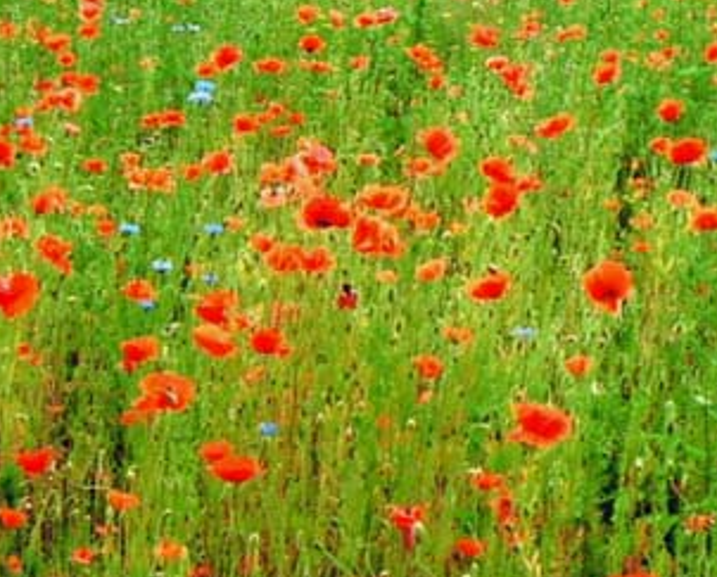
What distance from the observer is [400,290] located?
3873 mm

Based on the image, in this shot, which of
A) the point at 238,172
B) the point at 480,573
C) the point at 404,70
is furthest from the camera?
the point at 404,70

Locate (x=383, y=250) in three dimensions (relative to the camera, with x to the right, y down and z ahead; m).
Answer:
(0.04, -0.07, 3.15)

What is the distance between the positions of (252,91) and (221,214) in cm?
183

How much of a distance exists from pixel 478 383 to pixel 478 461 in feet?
0.74

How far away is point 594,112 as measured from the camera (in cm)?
576

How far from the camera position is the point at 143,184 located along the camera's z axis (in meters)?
4.06

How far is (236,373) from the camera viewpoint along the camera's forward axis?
134 inches

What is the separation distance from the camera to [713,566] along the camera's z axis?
2712 mm

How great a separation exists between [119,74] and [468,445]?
350 cm

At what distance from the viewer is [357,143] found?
210 inches

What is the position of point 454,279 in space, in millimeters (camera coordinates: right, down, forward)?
(214, -21, 4064)

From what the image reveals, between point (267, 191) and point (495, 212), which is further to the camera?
point (267, 191)

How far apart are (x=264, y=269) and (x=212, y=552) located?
3.24ft

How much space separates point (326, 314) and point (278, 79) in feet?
9.12

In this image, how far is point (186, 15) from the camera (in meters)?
7.22

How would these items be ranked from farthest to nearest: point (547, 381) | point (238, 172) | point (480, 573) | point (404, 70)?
point (404, 70), point (238, 172), point (547, 381), point (480, 573)

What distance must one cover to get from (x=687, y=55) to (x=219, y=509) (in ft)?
13.0

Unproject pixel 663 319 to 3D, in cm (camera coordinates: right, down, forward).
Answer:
(63, 6, 379)

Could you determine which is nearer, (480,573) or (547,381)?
(480,573)

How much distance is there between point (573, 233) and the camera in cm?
450

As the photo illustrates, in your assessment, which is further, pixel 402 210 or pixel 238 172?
pixel 238 172

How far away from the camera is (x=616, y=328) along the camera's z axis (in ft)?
12.6
